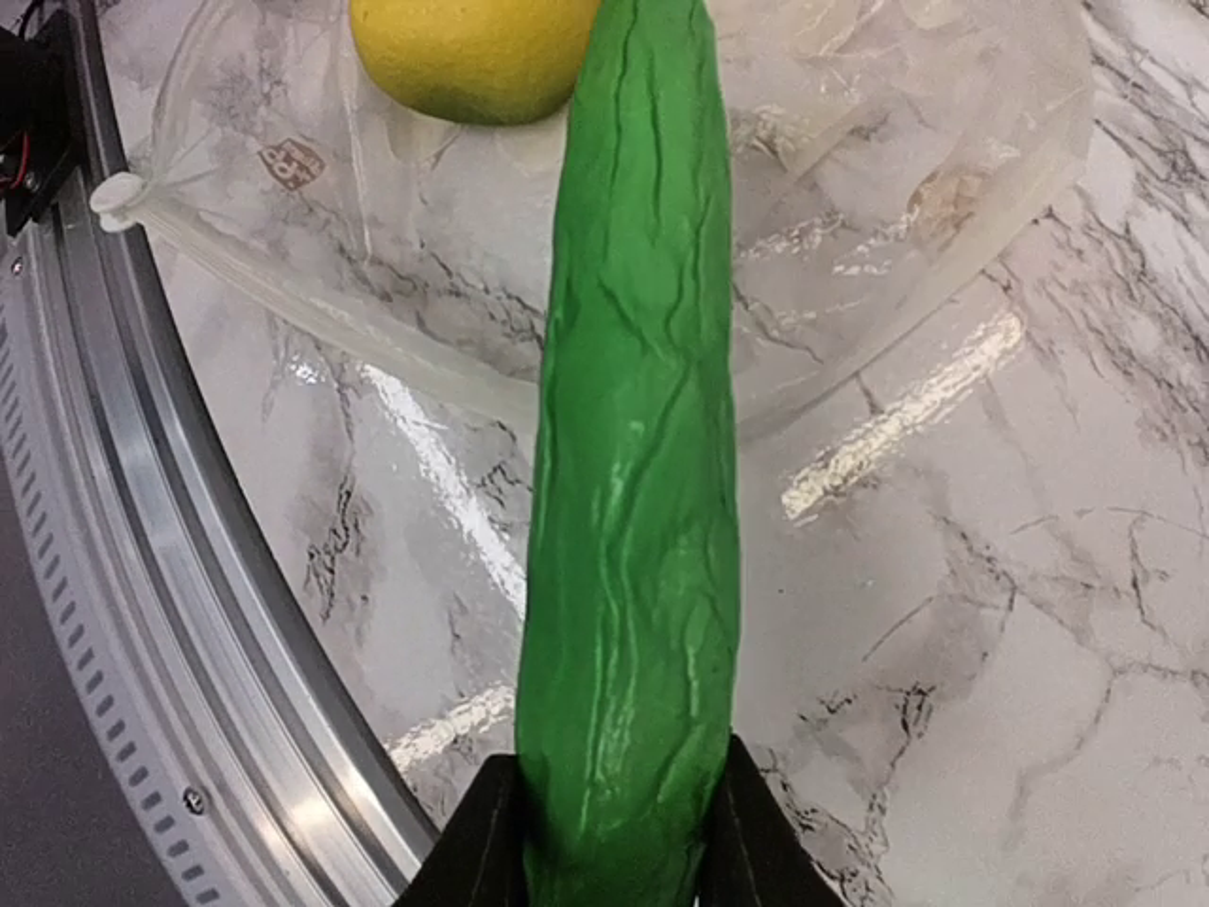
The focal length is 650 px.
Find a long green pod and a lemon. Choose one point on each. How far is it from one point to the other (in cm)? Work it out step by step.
Long green pod: at (631, 624), depth ≈ 7.4 cm
Lemon: at (463, 61), depth ≈ 14.4 cm
Offset across the image ≈ 12.5 cm
Depth offset = 14.4 − 7.4 = 7.0 cm
Total distance = √(offset across the image² + depth offset²) = √(12.5² + 7.0²) = 14.3 cm
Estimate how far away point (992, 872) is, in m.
0.124
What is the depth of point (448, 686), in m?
0.164
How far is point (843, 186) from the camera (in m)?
0.152
